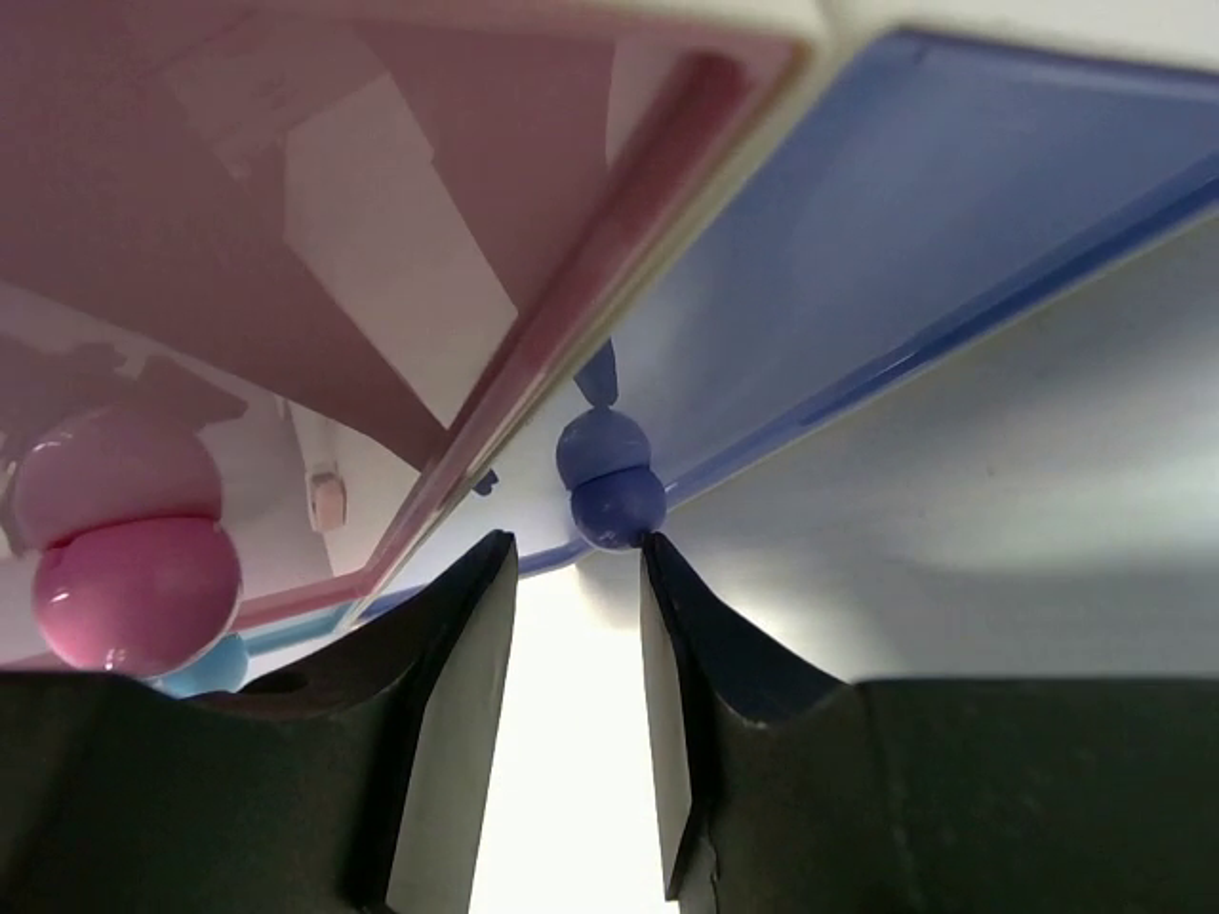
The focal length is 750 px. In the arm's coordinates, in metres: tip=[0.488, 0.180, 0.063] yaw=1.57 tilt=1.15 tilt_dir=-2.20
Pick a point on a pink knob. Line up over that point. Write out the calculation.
Pink knob: at (134, 598)
Going straight down, the gripper lands at: (606, 545)
Error right in the picture ≈ 0.018 m, ignoring height (the point only appears left of the landing spot because of the viewpoint)
Error up in the picture ≈ 0.016 m, ignoring height (the point only appears below the landing spot because of the viewpoint)
Picture right, in the arm's axes = (cos(yaw), sin(yaw)) = (cos(1.57), sin(1.57)) = (0.001, 1.000)
Picture up, in the arm's axes = (-sin(yaw), cos(yaw)) = (-1.000, 0.001)
Move = error right * picture right + error up * picture up = 0.018 * (0.001, 1.000) + 0.016 * (-1.000, 0.001) = (-0.016, 0.018) m
Target = tip + move = (0.488, 0.180) + (-0.016, 0.018) = (0.472, 0.198) m
Length of the move = sqrt((-0.016)^2 + 0.018^2) = 0.024 m
Already lined up (within 0.02 m)? 0.024 >= 0.02, so no
